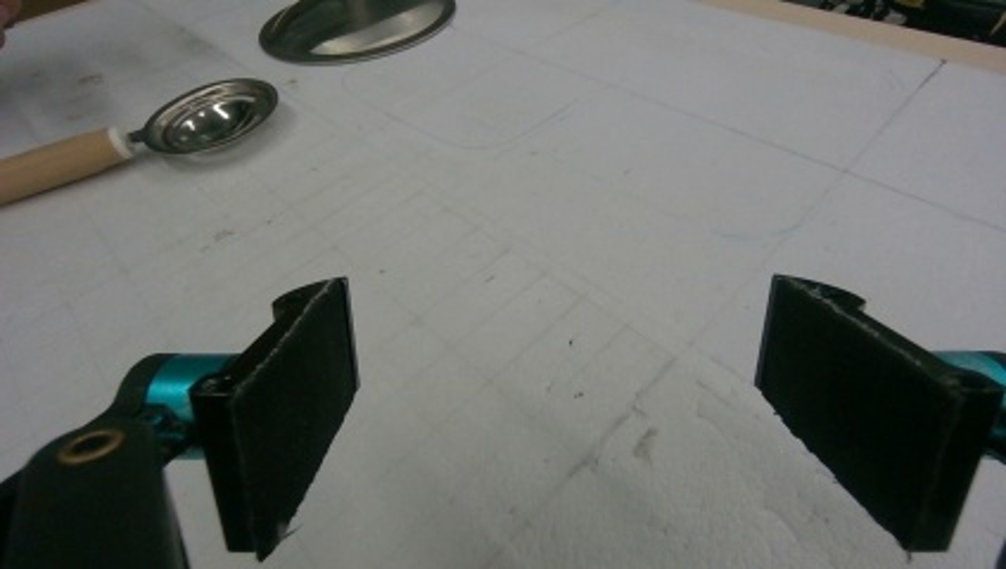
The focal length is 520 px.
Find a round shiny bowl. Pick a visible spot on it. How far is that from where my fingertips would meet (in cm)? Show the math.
Where the fingertips would meet: pixel (543, 314), depth ≈ 11.2 cm
Round shiny bowl: pixel (212, 114), depth ≈ 29.4 cm
Ahead = object depth - fingertip depth = 29.4 - 11.2 = 18.2 cm
Right of the fingertips ≈ -17.5 cm
Down from the fingertips ≈ -10.3 cm
Straight-line distance = √(ahead² + right² + down²) = √(18.2² + (-17.5)² + (-10.3)²) = 27.3 cm
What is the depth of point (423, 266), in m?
0.21
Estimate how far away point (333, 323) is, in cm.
9.4
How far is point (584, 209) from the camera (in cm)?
22.3
